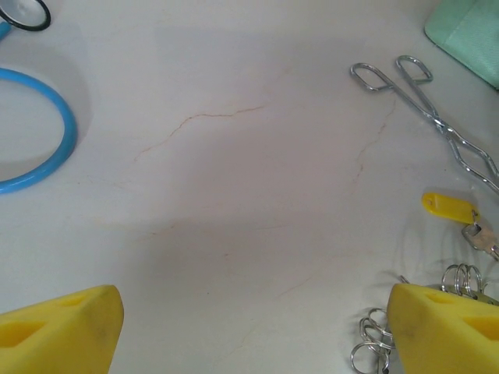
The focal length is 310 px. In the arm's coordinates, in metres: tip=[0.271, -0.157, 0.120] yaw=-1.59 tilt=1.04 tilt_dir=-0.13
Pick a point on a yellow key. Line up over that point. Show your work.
Yellow key: at (451, 208)
Where the gripper would land: (223, 343)
Offset right in the image: about 0.187 m
Offset up in the image: about 0.104 m
Image right, in the arm's axes = (cos(yaw), sin(yaw)) = (cos(-1.59), sin(-1.59)) = (-0.019, -1.000)
Image up, in the arm's axes = (-sin(yaw), cos(yaw)) = (1.000, -0.019)
Move = offset right * image right + offset up * image up = 0.187 * (-0.019, -1.000) + 0.104 * (1.000, -0.019) = (0.100, -0.189) m
Target = tip + move = (0.271, -0.157) + (0.100, -0.189) = (0.371, -0.346) m
Distance to move = sqrt(0.100^2 + (-0.189)^2) = 0.214 m
Lined up before moving (within 0.02 m)? 0.214 >= 0.02, so no
